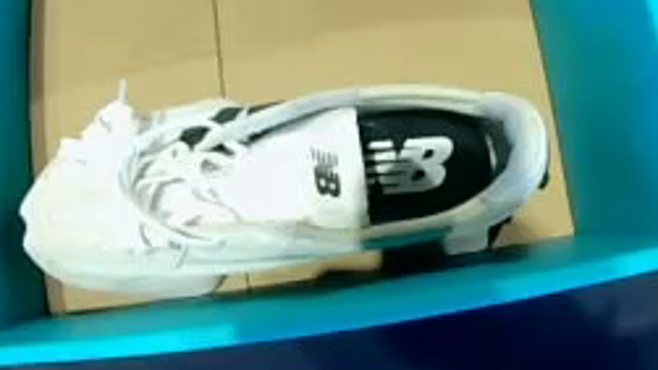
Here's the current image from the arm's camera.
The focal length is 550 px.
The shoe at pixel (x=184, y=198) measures 0.071m across.
